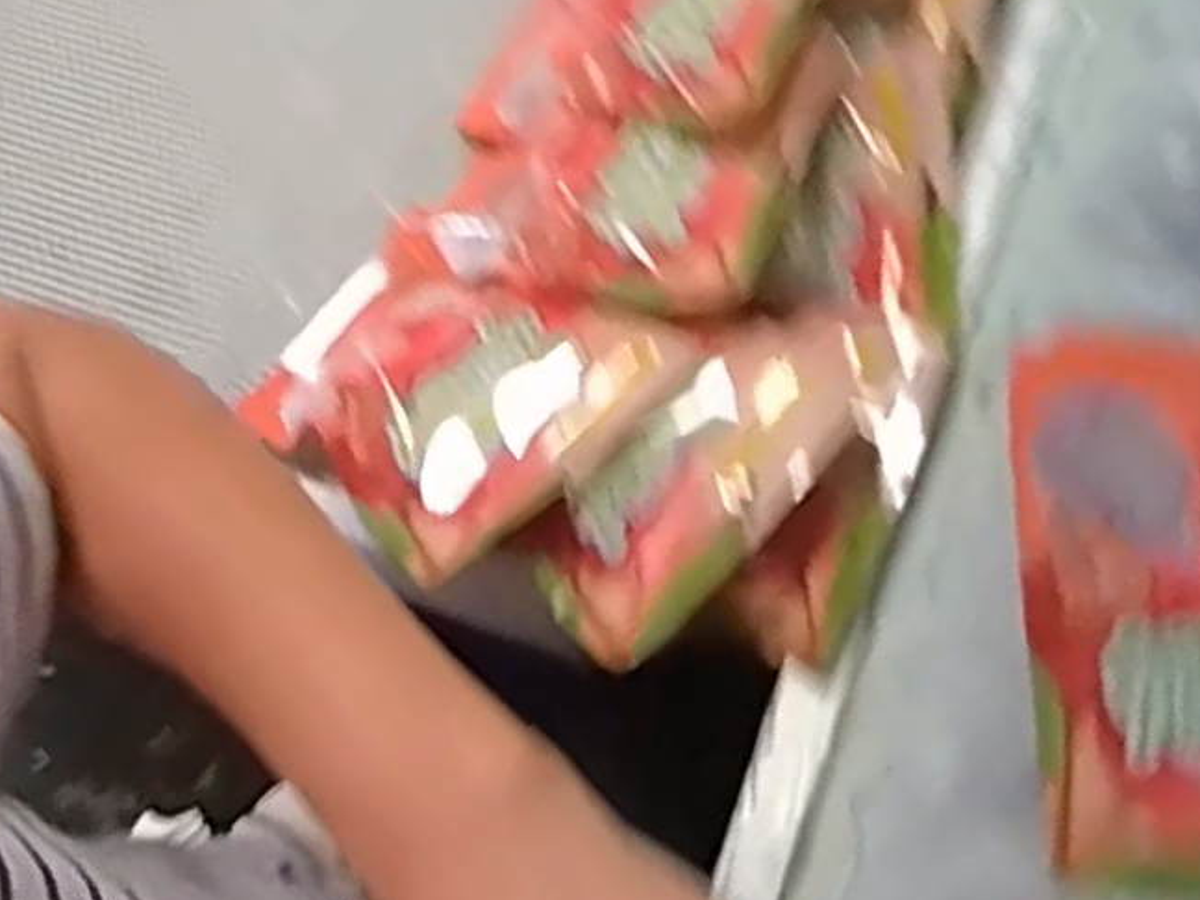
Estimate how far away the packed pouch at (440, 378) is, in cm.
58.8
